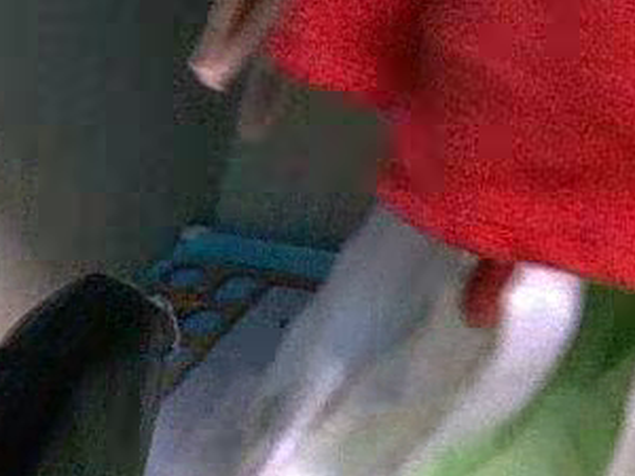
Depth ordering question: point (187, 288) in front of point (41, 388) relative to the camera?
No
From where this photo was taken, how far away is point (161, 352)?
9.9 centimetres
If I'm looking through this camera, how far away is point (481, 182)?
7.8 centimetres
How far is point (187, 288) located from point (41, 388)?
54.2 centimetres
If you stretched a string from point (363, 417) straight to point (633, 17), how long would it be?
11.8 centimetres
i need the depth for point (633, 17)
7.1 centimetres
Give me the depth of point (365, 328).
18.0 centimetres
